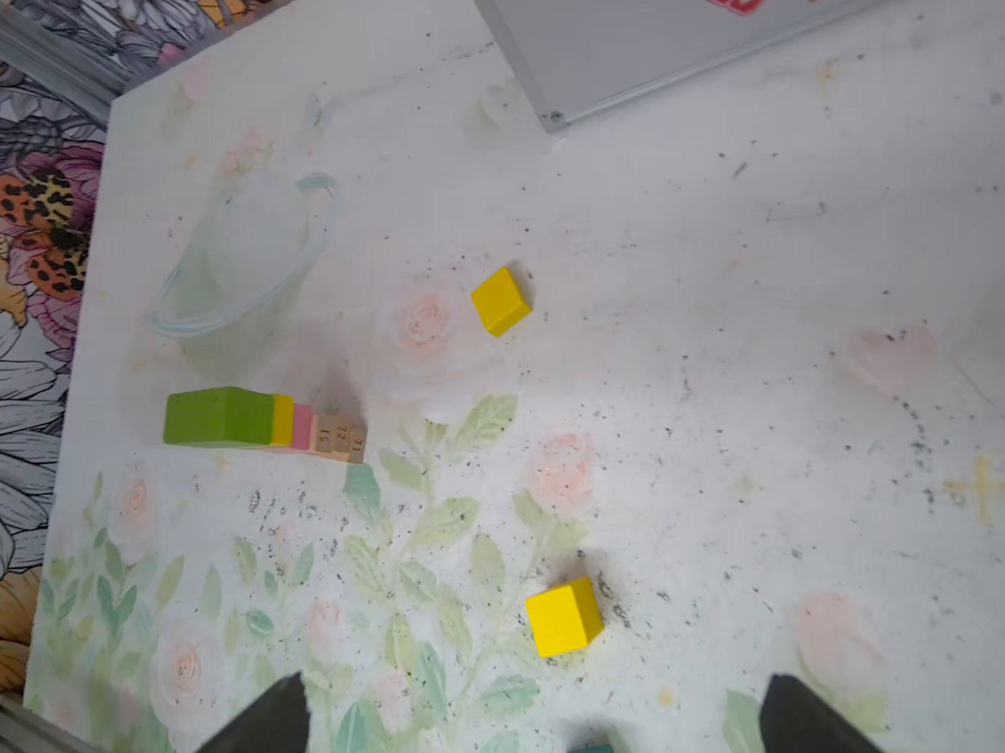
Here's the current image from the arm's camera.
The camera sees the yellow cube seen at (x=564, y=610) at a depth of 25 cm.
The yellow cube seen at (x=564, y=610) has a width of 4 cm.
